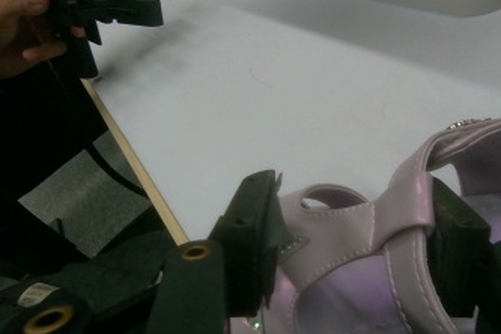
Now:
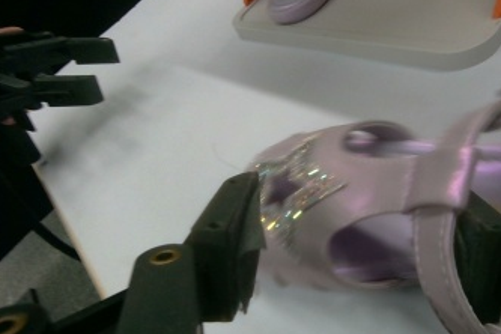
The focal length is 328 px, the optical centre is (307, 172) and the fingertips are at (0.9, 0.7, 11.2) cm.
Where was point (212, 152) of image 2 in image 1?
[250, 74]
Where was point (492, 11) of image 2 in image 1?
out of view
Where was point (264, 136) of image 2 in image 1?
[297, 63]
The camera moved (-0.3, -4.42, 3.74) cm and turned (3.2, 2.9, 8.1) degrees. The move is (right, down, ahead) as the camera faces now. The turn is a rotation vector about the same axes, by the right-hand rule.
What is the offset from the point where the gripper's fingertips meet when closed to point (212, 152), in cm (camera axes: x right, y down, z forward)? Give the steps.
Same point in image 1: (250, 74)
Lens distortion: small
Without the rotation = (250, 74) rotated by (-3.2, -2.9, -8.1) degrees = (222, 103)
Parallax in y = 103 - 152 = -49 px
Pixels from centre = 103 - 172 = -69 px
Depth = (focal length * move down - pixels from centre * move ahead) / parallax = (328 * (-4.42) - (-69) * 3.74) / (-49) = (-1449.76 - (-258.06)) / (-49) = -1191.7 / (-49) = 24.3 cm
Right of the camera = (x - centre x) * depth / focal length = (212 - 307) * 24.3 / 328 = -7.0 cm
Down from the camera = (y - centre y) * depth / focal length = (152 - 172) * 24.3 / 328 = -1.5 cm
Offset = (right, down, depth) - fingertips = (-7.0, -1.5, 24.3) - (0.9, 0.7, 11.2) = (-7.9, -2.2, 13.1) cm
Between the fingers? no
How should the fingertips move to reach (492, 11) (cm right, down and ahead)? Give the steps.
Same point in image 1: out of view, so can't triangulate
Depth ~ 18.5 cm
Right of the camera = (x - centre x) * depth / focal length = (492 - 307) * 18.5 / 328 = 10.4 cm
Down from the camera = (y - centre y) * depth / focal length = (11 - 172) * 18.5 / 328 = -9.1 cm
Offset = (right, down, depth) - fingertips = (10.4, -9.1, 18.5) - (0.9, 0.7, 11.2) = (9.5, -9.8, 7.3) cm
Between the fingers? no
